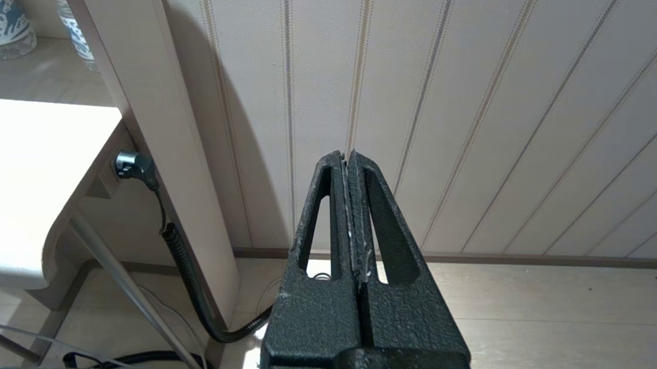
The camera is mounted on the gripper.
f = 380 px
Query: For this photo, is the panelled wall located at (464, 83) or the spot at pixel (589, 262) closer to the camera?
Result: the panelled wall located at (464, 83)
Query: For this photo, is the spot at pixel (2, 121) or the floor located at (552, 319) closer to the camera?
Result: the spot at pixel (2, 121)
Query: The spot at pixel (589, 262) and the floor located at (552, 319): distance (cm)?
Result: 18.2cm
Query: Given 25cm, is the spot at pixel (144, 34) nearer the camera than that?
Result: nope
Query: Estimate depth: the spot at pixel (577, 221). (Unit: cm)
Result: 87.5cm
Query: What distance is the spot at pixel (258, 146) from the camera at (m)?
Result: 0.797m
